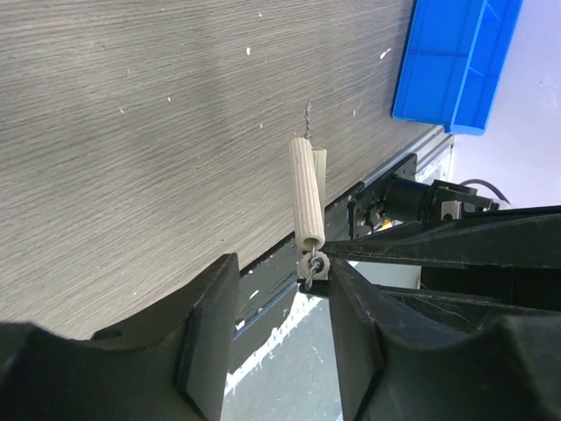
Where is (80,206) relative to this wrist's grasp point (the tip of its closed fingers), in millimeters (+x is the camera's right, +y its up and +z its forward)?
(-121, 21, 81)

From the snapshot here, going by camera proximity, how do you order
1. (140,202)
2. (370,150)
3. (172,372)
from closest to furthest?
(172,372)
(140,202)
(370,150)

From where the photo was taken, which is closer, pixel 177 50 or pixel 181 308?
pixel 181 308

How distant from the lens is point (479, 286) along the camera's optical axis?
6.82 inches

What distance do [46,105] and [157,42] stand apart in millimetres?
77

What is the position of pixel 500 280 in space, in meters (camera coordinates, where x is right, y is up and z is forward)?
(0.098, -0.031, 0.165)

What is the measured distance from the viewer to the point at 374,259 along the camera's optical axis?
0.505 ft

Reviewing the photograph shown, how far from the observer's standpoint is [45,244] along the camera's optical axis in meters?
0.220

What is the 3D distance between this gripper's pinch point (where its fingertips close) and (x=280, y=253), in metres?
0.260

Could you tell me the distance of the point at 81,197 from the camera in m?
0.229

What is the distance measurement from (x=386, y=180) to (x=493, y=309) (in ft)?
1.383

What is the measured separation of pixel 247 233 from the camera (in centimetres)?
35.8

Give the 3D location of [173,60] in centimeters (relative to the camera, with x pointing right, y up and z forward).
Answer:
(-6.9, 9.8, 24.8)

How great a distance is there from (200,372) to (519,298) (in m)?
0.143

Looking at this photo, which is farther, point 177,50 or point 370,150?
point 370,150

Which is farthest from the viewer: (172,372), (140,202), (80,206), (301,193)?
(140,202)

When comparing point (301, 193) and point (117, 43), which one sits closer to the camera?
point (301, 193)

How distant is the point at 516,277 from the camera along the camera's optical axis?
0.524 ft

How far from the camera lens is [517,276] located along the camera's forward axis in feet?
0.523

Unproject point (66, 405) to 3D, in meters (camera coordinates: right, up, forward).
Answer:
(-0.022, -0.020, 0.038)

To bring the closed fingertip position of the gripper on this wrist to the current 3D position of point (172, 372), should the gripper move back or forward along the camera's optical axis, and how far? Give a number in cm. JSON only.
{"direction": "back", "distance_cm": 8.8}

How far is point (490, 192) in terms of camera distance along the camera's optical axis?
774 mm

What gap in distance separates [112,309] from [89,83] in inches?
5.96

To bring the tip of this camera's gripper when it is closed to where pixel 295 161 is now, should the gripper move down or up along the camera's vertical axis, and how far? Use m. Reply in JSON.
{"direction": "up", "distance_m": 0.039}

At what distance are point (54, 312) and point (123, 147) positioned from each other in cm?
11.1

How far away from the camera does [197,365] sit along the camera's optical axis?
3.01 inches

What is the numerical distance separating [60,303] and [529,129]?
2.514 feet
